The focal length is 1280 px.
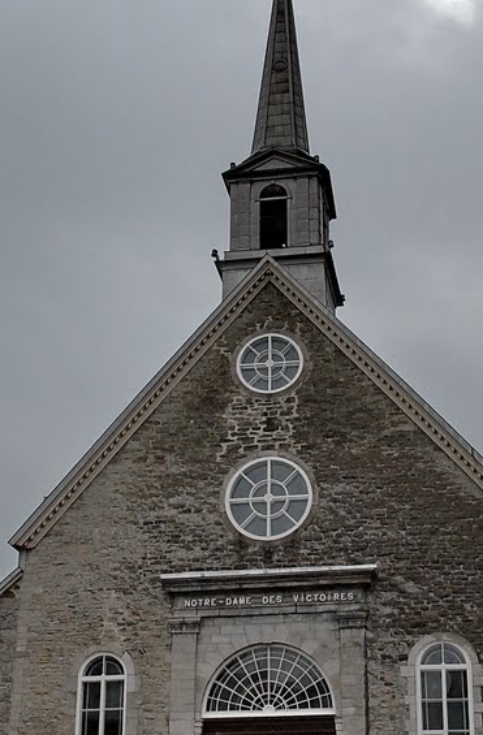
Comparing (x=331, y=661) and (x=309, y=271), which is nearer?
(x=331, y=661)

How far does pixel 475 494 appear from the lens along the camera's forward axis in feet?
79.9

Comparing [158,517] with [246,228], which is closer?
[158,517]

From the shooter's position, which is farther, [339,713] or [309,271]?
[309,271]

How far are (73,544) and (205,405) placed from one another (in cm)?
386

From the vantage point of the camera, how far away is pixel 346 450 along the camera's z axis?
25258 millimetres

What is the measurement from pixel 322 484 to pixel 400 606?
2.88 m

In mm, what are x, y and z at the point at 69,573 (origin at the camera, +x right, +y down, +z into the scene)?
(-3394, 4069, 25456)

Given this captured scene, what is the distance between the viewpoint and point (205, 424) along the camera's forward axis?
26.2m

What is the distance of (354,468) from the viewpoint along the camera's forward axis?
25.0 m

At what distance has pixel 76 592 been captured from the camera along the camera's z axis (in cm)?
2528

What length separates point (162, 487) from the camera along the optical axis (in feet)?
84.7

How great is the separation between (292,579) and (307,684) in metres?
1.96

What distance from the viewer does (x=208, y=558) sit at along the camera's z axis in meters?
25.0

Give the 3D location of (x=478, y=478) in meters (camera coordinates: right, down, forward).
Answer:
(4.53, 2.12, 24.43)

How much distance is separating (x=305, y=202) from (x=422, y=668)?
1208cm

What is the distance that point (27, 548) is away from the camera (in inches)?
1016

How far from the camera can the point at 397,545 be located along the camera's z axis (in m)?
24.2

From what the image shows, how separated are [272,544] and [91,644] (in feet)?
13.0

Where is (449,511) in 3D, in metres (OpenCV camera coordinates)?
(3.97, 2.75, 24.34)

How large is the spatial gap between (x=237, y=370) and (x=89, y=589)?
5.37m
